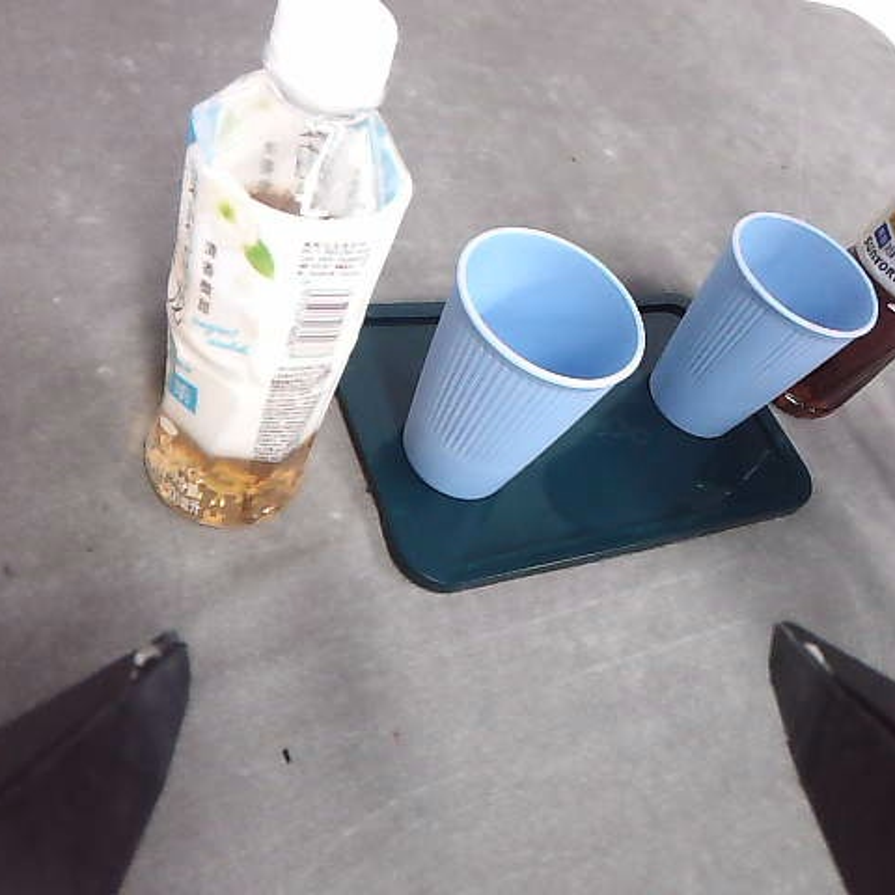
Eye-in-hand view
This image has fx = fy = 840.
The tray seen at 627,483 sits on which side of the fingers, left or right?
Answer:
Should be right.
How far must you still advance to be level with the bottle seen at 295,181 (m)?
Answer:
Still 0.134 m.
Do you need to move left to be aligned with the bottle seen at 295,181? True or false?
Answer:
True
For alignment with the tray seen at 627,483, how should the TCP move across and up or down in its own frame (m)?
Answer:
It's 0.077 m right and 0.105 m down in the gripper's frame.
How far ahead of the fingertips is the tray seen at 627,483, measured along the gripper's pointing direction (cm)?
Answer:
About 31.3 cm.
